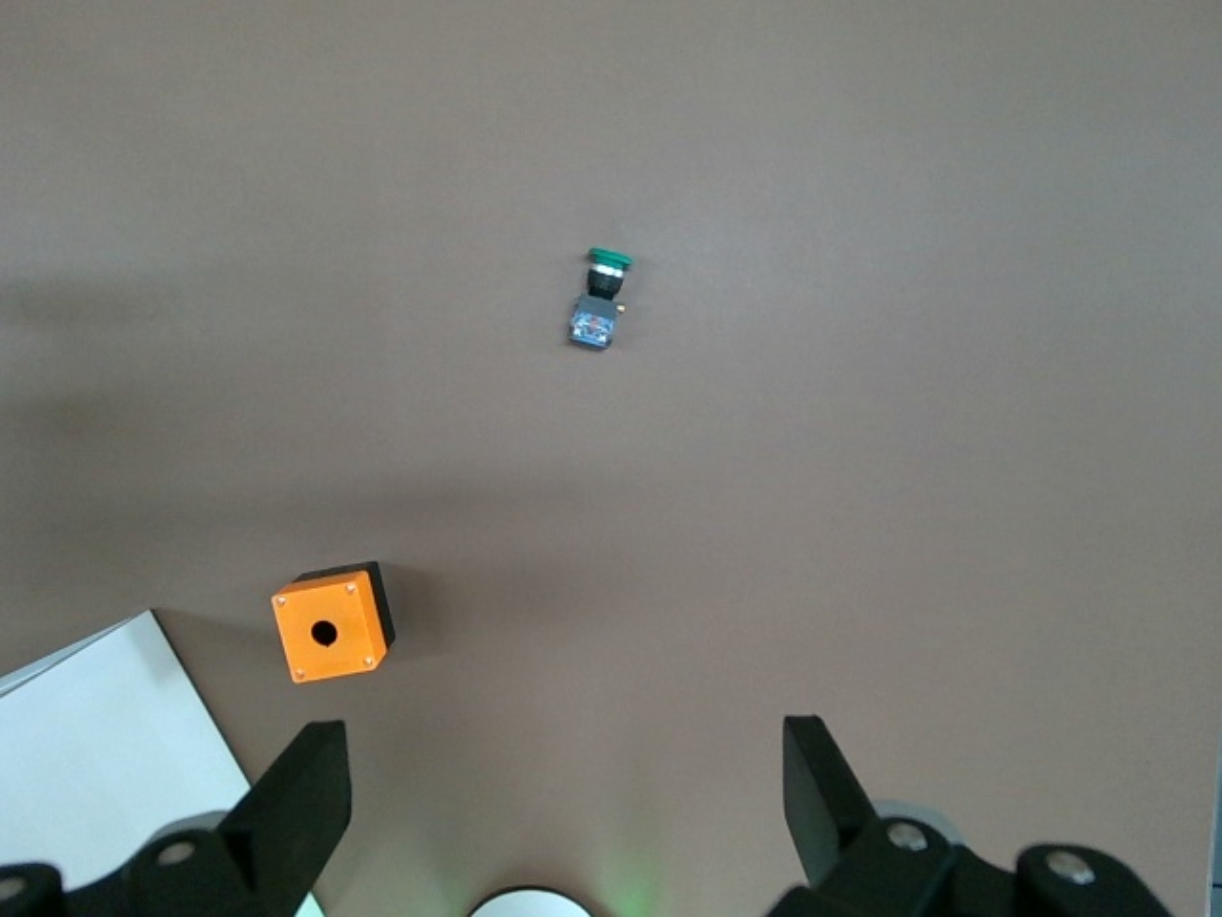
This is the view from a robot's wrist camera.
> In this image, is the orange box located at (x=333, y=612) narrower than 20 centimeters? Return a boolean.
true
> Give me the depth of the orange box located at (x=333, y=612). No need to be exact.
61 centimeters
